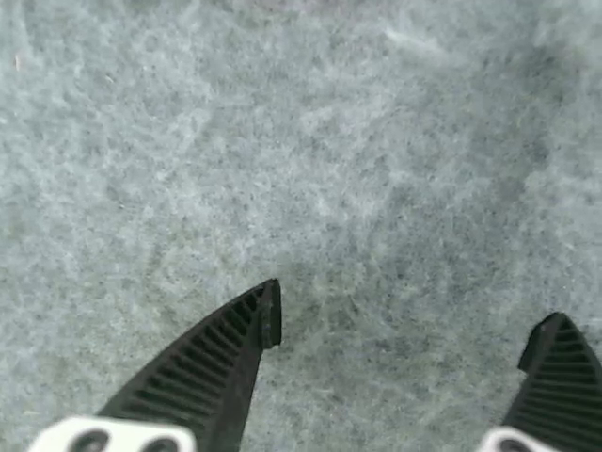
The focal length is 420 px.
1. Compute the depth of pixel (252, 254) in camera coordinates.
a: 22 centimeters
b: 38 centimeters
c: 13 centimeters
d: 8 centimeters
c
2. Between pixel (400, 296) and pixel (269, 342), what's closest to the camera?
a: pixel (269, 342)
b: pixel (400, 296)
a
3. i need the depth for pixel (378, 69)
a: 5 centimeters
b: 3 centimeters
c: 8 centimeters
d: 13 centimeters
d
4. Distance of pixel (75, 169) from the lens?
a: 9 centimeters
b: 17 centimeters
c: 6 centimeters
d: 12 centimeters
d
